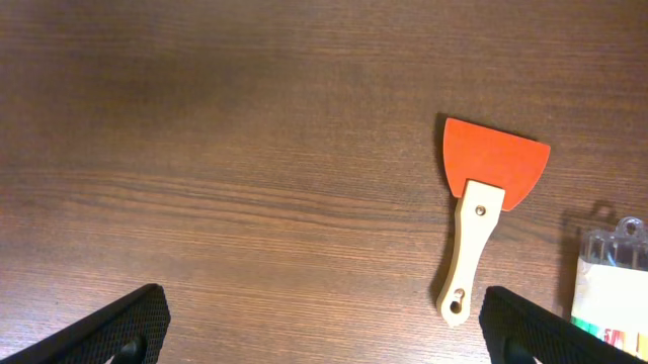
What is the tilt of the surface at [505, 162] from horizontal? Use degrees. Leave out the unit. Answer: 1
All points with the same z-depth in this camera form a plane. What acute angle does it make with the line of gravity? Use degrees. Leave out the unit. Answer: 82
